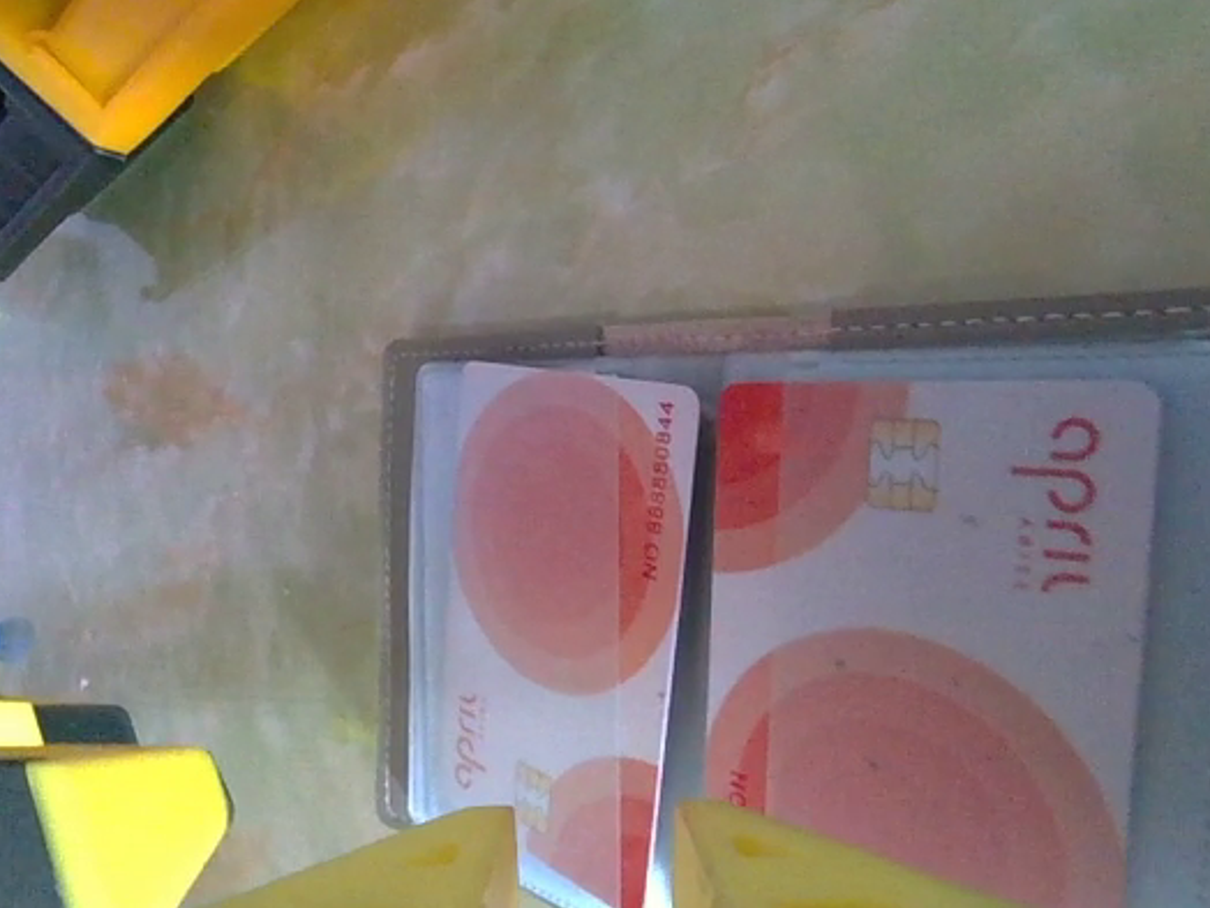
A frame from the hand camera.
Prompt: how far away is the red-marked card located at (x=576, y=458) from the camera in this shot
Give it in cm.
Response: around 14.7 cm

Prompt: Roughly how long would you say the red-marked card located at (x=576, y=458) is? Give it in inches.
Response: around 3.3 in

